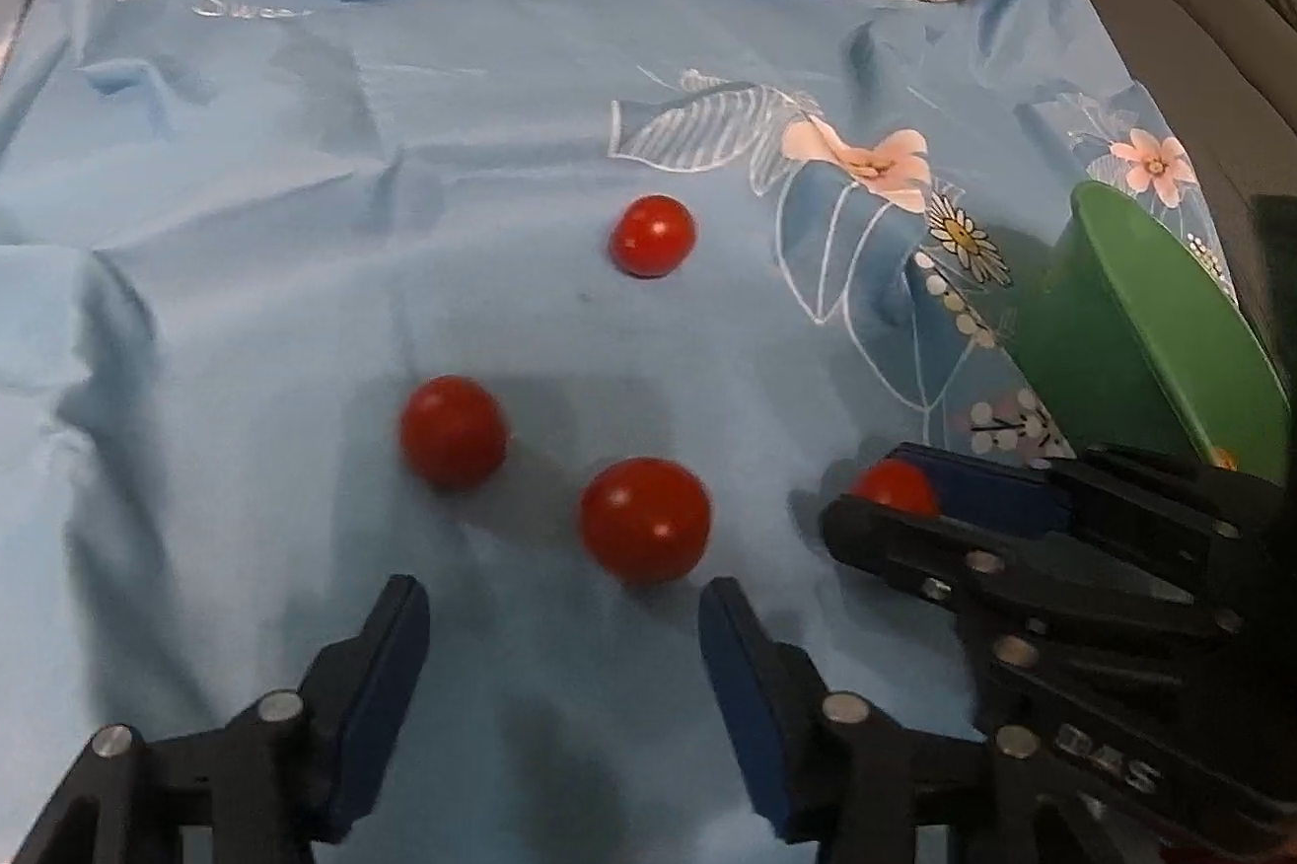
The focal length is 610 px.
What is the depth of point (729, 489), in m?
0.169
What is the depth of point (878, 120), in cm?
28.3
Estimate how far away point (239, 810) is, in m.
0.054
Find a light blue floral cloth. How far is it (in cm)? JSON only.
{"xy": [289, 151], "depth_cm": 17.2}
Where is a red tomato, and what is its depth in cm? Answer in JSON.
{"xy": [646, 511], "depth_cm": 13.5}
